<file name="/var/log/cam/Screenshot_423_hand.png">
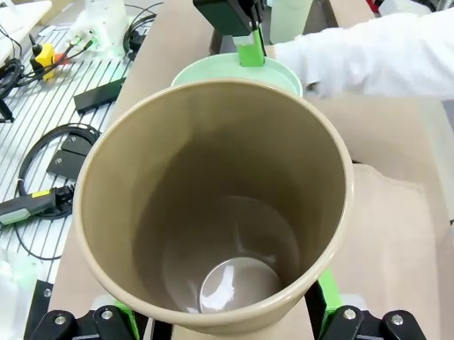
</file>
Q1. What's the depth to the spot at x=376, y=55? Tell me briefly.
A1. 330 millimeters or so.

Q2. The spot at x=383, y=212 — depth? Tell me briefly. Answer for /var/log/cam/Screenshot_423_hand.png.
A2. Maybe 445 millimeters.

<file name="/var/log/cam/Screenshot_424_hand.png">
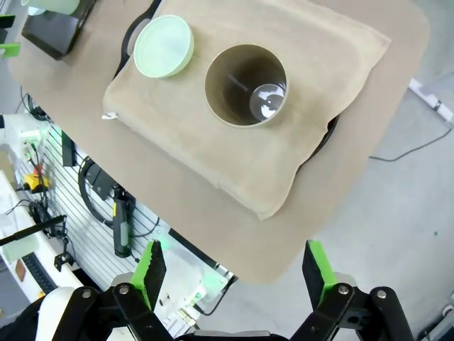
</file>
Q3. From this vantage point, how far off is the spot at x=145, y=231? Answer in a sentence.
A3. I'd say 693 millimeters.

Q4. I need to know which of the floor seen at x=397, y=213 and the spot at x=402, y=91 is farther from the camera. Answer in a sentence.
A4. The floor seen at x=397, y=213 is the farther one.

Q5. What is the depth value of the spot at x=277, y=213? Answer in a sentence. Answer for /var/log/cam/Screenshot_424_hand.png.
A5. Its depth is about 421 millimeters.

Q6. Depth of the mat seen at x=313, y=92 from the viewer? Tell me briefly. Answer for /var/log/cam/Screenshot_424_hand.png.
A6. Depth: 365 millimeters.

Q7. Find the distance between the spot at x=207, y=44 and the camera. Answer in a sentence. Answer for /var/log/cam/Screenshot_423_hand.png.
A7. I'd say 653 millimeters.

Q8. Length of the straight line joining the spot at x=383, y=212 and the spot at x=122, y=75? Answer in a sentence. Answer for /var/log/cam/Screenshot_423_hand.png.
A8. I'd say 704 millimeters.

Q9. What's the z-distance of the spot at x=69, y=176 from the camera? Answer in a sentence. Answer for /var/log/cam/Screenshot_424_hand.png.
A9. That's 773 millimeters.

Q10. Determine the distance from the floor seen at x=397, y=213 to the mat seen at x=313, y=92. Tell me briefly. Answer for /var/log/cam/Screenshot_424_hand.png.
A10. About 1081 millimeters apart.

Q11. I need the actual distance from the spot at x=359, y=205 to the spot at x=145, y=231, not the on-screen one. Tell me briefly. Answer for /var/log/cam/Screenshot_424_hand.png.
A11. About 1003 millimeters.

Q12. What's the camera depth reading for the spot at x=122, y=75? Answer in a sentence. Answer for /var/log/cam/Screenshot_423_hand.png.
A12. Its depth is about 798 millimeters.

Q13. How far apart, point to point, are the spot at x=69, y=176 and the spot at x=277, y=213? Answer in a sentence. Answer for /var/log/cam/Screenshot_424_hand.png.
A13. It comes to 724 millimeters.

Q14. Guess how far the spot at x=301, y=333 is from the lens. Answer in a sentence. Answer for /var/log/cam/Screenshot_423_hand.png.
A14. The depth is 346 millimeters.

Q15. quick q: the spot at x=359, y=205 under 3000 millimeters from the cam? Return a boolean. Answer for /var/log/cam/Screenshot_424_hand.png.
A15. true

